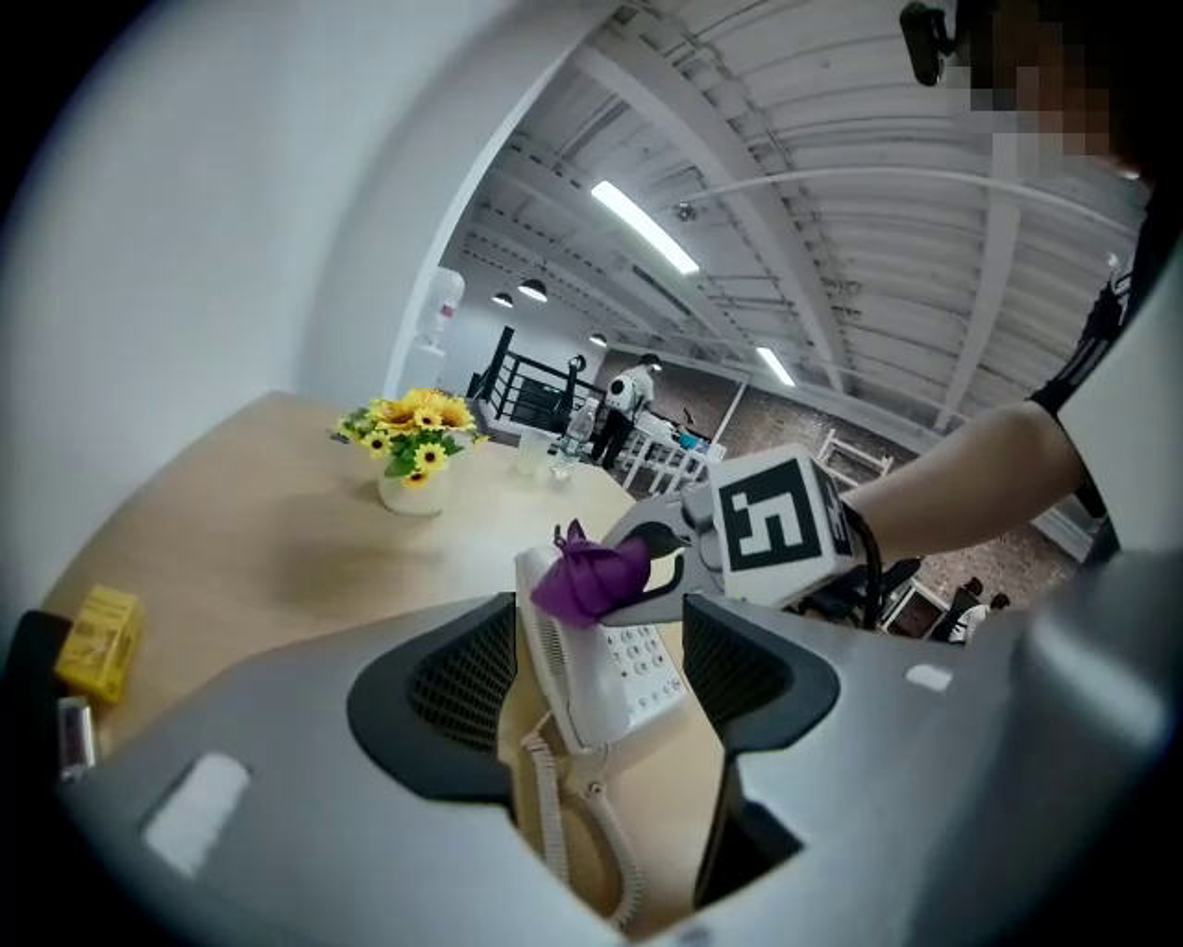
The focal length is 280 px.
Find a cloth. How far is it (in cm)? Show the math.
Pixel: (588, 576)
Edge pixels: (557, 560), (638, 596)
Size in the image = √((638 - 557)² + (596 - 560)²) = 89 px
True size ≈ 7.1 cm
Distance = focal length × true size / size in the image = 280 × 7.1 / 89 = 22.3 cm
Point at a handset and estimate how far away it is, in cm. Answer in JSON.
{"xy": [577, 672], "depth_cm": 20.3}
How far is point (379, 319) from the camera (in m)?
0.716
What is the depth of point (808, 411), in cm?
394.6
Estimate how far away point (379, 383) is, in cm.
81.2
